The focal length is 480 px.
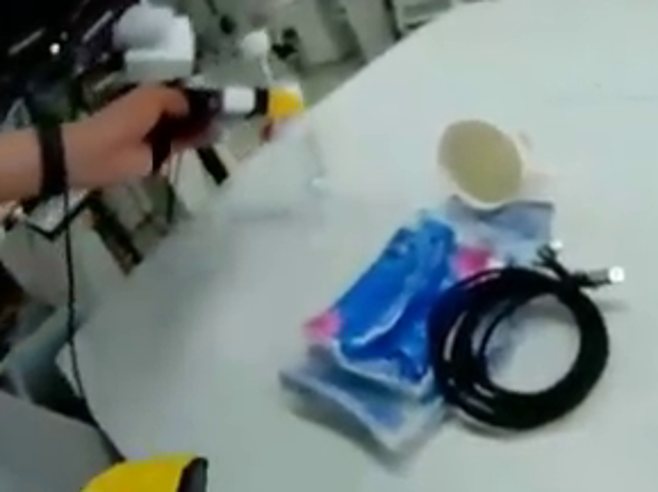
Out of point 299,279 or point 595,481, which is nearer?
point 595,481

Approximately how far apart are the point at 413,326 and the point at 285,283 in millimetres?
180

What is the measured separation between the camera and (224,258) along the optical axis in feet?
1.805

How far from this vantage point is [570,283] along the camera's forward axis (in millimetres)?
271

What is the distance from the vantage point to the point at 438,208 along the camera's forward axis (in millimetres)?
436

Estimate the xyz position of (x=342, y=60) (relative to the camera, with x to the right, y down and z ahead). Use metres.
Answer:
(0.075, -1.596, 3.964)

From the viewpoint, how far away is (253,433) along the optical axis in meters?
0.329

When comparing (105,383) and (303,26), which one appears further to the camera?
(303,26)

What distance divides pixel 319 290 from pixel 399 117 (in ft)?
1.088

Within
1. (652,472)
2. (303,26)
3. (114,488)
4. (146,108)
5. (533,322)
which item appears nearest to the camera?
(114,488)

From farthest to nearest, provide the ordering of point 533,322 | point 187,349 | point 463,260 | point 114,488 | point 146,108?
point 187,349 > point 146,108 > point 463,260 > point 533,322 > point 114,488

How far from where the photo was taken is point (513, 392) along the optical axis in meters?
0.246

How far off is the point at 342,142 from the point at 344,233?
0.232 meters

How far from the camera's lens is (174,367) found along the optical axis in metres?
0.435

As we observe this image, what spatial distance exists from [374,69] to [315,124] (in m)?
0.214

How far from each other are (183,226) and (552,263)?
53.6cm

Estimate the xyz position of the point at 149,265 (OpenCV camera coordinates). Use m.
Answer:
(-0.254, 0.027, 0.645)

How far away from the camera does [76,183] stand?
1.156ft

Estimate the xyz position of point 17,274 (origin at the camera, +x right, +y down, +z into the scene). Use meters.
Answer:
(-1.157, 0.105, 1.501)

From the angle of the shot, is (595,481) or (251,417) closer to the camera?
(595,481)

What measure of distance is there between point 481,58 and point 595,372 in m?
0.623

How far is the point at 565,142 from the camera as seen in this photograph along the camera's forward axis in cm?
43.1

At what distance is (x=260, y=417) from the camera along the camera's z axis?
1.111 feet
